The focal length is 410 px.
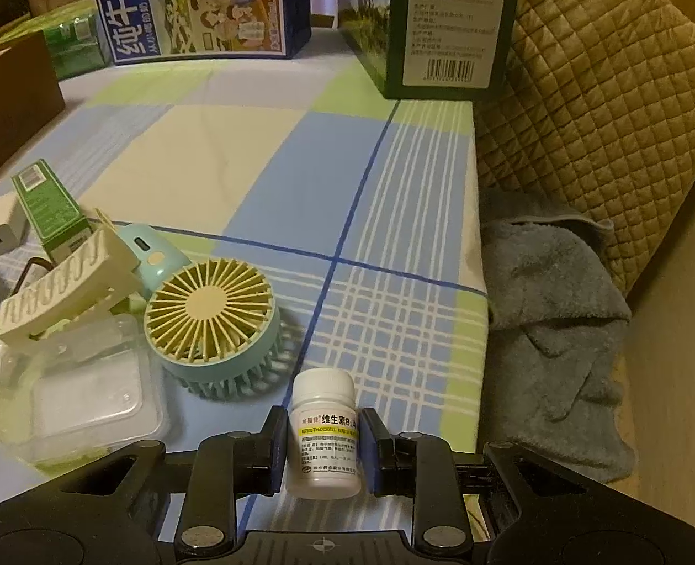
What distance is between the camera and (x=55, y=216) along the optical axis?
0.602 feet

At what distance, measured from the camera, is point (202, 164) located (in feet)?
0.970

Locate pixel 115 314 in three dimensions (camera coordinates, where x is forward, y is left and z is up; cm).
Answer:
(19.2, 12.2, -1.5)

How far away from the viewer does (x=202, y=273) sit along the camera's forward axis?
19.0 cm

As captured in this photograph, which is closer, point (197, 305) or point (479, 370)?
point (197, 305)

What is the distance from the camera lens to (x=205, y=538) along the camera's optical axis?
5.2 centimetres

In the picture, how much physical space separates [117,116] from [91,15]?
226 millimetres

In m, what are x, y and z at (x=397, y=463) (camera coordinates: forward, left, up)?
(0.092, -0.013, -0.043)

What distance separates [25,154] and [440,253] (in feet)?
1.399

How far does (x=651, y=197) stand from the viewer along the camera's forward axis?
0.490 m

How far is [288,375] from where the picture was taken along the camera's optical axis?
19.1cm

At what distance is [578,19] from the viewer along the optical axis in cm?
37.2

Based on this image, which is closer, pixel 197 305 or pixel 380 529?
pixel 380 529

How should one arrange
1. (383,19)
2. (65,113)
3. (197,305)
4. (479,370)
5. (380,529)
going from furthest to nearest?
(65,113) > (383,19) > (479,370) > (197,305) > (380,529)

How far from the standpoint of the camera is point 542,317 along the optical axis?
471 millimetres

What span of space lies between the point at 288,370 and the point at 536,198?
1.628 ft

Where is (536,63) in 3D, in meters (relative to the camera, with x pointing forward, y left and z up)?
(0.425, -0.241, 0.279)

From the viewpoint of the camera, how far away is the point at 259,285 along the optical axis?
184 millimetres

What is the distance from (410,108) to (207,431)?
0.320 metres

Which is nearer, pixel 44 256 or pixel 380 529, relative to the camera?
pixel 380 529

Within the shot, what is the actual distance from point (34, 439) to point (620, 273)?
2.540ft

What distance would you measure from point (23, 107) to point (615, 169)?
76.4 cm

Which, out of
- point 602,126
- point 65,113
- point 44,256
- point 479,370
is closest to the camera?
point 479,370
